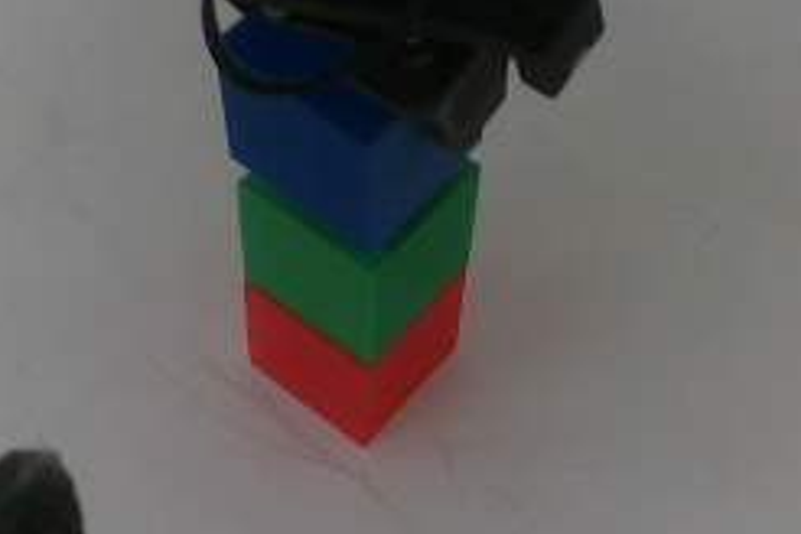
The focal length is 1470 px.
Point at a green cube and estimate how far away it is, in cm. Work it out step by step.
Position in the image: (353, 291)
Edge pixels: (244, 274), (465, 258)
Span in the image = sqrt((465 - 244)**2 + (274 - 258)**2) = 222 px
Actual span ~ 6.6 cm
Distance = focal length * actual span / span in the image = 1470 * 6.6 / 222 = 43.7 cm
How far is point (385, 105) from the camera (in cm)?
33.7
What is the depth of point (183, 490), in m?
0.456
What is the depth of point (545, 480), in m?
0.470
